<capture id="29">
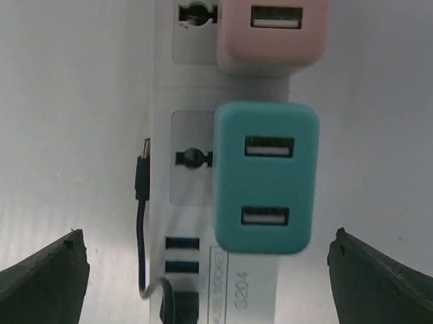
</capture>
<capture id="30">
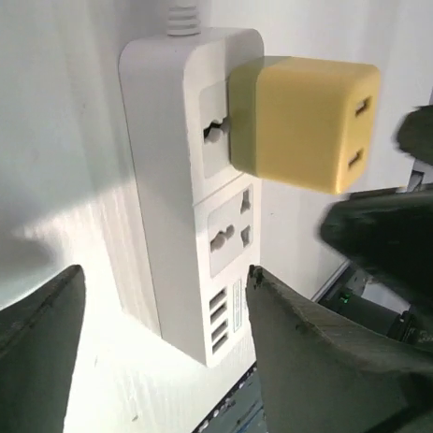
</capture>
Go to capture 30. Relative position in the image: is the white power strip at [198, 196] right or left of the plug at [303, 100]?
left

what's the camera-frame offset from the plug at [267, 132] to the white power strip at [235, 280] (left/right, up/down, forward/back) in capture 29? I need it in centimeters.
left 0.5 centimetres, down 4.8 centimetres, forward 5.6 centimetres

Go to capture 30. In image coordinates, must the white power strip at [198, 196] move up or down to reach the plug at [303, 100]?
up

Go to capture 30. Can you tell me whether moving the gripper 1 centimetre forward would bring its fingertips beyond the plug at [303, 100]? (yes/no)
no

